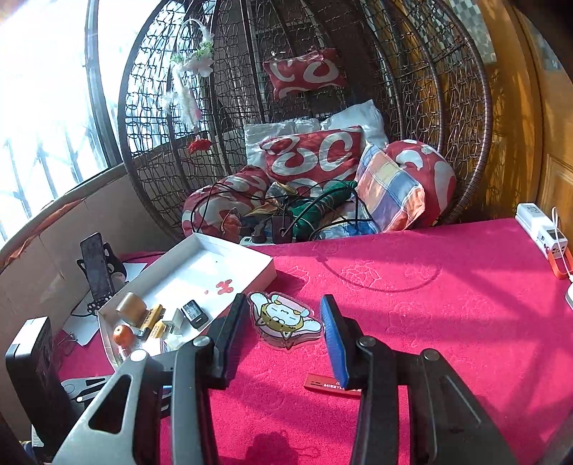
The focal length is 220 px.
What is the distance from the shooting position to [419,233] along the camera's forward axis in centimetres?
34.8

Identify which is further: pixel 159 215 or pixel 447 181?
pixel 159 215

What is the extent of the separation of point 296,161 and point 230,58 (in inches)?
21.10

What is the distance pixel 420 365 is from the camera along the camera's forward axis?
0.06 meters

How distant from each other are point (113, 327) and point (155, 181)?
0.43 meters

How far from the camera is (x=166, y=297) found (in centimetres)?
37.3

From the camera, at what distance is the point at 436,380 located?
50 mm

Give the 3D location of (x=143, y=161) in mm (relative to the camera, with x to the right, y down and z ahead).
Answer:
(-423, -238, 529)

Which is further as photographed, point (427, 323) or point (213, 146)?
point (213, 146)

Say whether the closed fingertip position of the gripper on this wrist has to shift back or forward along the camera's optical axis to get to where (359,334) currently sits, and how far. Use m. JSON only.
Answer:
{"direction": "back", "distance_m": 0.045}

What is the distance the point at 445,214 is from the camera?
0.35 meters

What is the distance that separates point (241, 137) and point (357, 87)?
1.759ft

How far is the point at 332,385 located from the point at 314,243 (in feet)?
0.89

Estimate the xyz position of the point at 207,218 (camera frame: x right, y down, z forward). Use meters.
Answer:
(-0.185, -0.055, 0.507)

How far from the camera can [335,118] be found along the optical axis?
2.547ft

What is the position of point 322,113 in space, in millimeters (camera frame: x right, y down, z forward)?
(164, -561, 838)

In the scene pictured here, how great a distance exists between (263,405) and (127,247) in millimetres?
682

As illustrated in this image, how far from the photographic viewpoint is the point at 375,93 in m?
0.67

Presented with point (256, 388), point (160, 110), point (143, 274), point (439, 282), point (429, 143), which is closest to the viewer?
point (256, 388)

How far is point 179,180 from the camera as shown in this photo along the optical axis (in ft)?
2.15

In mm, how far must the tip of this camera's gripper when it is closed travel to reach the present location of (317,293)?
192

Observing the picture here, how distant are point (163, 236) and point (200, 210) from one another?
1.239 ft

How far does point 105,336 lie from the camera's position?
265 mm

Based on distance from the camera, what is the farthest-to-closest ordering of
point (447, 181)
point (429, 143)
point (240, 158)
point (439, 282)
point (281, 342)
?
1. point (240, 158)
2. point (429, 143)
3. point (447, 181)
4. point (439, 282)
5. point (281, 342)

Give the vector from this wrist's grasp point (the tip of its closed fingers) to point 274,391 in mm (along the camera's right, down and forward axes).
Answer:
(-12, 128, 73)

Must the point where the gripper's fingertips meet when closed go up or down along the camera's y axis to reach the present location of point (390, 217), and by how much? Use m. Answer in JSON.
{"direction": "up", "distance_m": 0.083}

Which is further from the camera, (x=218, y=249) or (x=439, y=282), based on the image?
(x=218, y=249)
